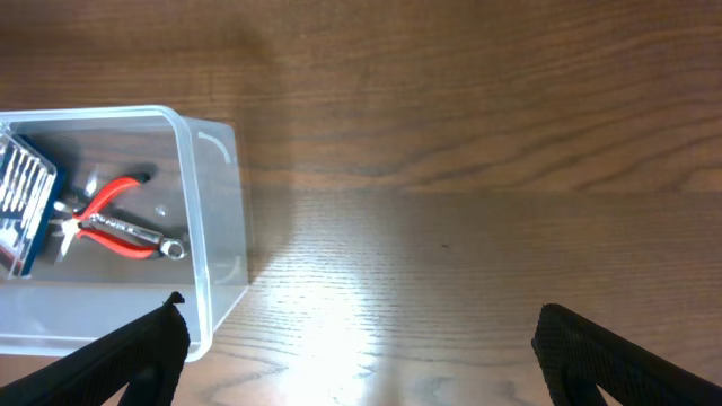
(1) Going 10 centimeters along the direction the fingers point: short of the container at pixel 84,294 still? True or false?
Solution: true
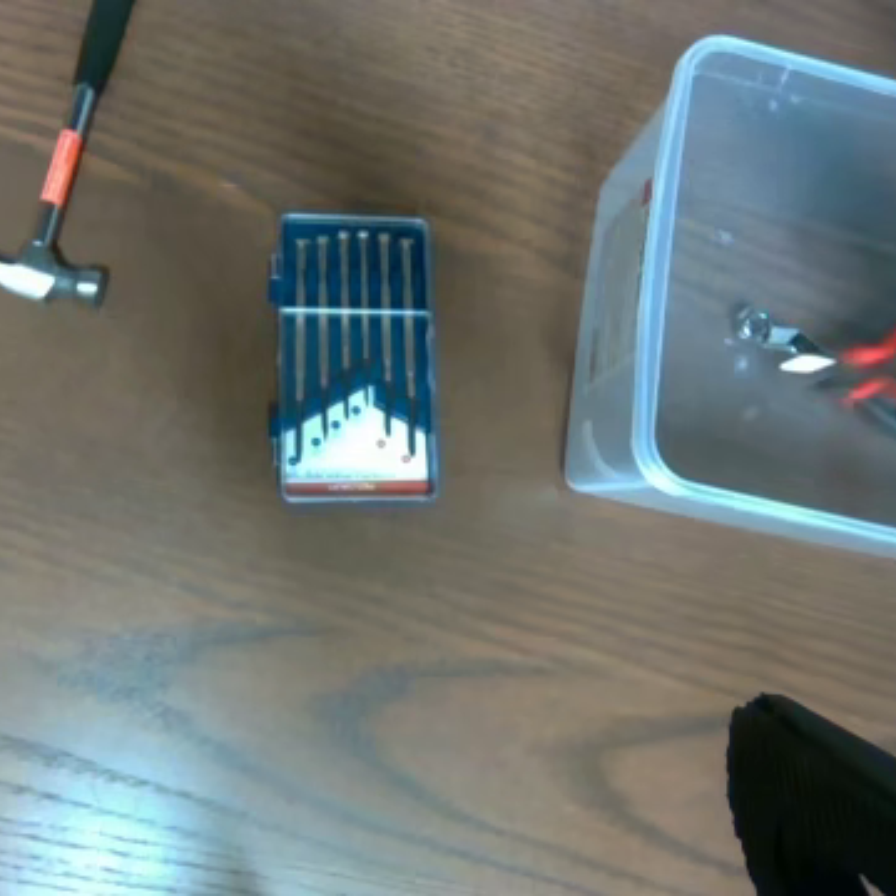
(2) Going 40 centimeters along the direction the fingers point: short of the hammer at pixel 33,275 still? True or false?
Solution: false
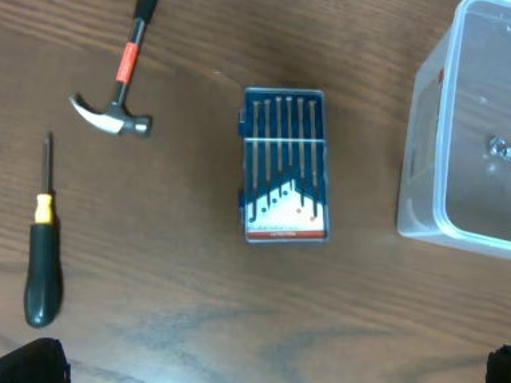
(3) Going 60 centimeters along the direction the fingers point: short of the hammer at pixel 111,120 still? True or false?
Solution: false
